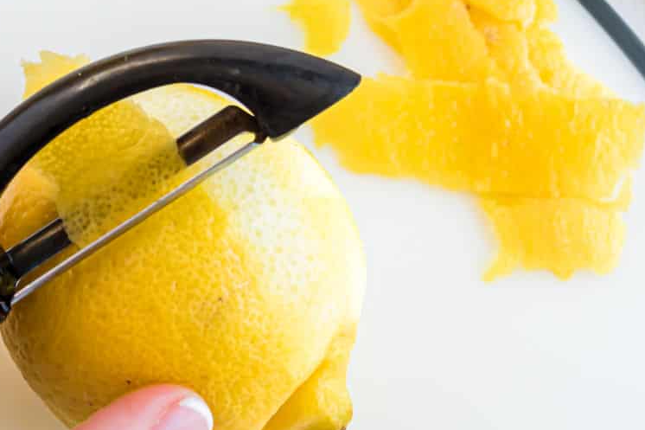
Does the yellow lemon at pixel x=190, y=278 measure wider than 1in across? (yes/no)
yes
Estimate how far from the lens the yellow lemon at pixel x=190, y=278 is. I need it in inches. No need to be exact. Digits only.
14
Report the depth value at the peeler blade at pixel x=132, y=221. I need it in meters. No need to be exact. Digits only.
0.34
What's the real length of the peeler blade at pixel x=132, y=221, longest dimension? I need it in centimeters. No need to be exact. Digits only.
6
